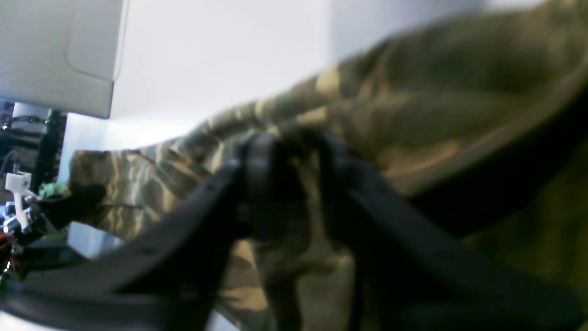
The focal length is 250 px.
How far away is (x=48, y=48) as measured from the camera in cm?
60.0

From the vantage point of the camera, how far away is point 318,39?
17.9 cm

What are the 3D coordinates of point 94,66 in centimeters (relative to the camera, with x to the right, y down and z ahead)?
(-52.6, -26.1, 65.7)

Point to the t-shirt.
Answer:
(414, 114)

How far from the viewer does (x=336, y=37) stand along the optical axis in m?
0.169

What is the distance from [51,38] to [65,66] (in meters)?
0.068

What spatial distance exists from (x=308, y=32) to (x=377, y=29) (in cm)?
5.7

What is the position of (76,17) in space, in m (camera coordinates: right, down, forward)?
(-0.553, -0.377, 0.628)

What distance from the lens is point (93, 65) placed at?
0.656m

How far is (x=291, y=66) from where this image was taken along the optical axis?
195 mm

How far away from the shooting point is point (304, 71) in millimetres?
184

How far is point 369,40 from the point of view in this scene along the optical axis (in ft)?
0.497

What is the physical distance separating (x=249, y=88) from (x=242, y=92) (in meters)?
0.011

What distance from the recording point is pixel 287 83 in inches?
7.66
